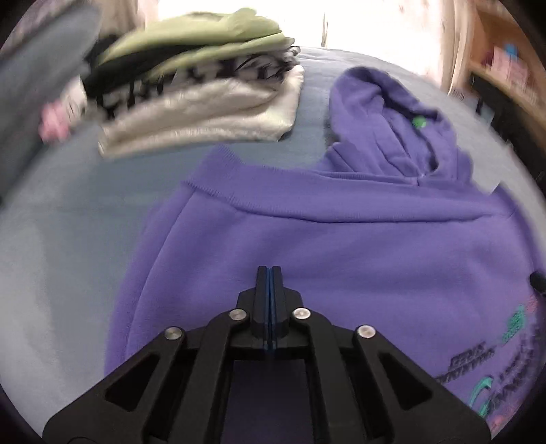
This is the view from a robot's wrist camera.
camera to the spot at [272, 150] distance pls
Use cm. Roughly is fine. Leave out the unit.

22

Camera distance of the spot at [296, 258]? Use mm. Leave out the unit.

130

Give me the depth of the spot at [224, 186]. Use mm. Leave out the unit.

156

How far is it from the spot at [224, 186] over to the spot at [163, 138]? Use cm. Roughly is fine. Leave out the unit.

15

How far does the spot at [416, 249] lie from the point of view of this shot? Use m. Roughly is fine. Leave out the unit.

0.12

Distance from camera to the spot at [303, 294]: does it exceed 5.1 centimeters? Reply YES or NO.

YES

